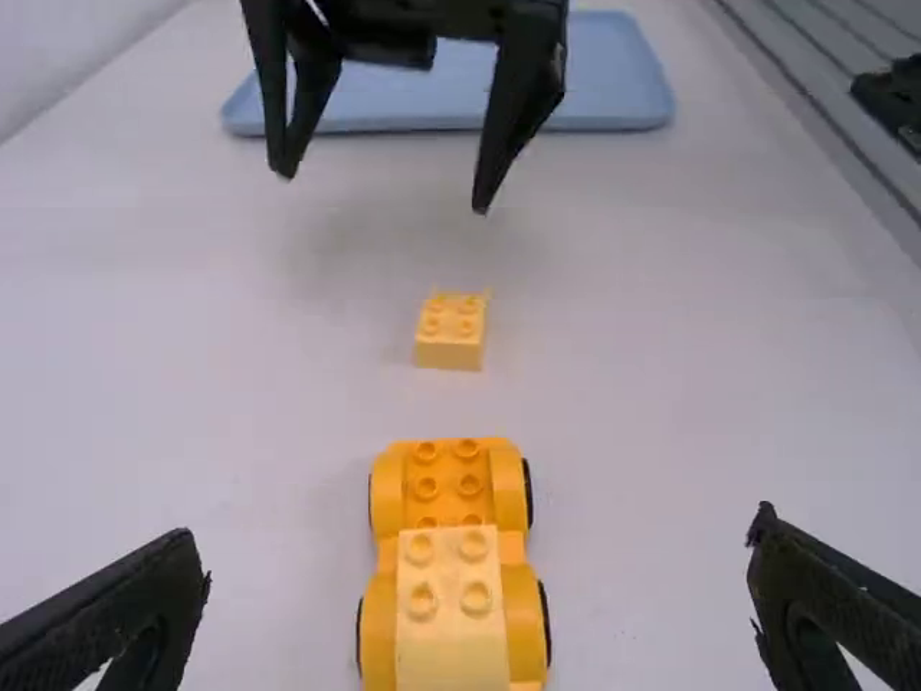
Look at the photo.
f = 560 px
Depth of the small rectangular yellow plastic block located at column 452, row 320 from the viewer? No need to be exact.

Roughly 11 inches.

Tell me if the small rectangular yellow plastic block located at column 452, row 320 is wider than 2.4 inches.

No.

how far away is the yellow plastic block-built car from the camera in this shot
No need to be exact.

Approximately 6 inches.

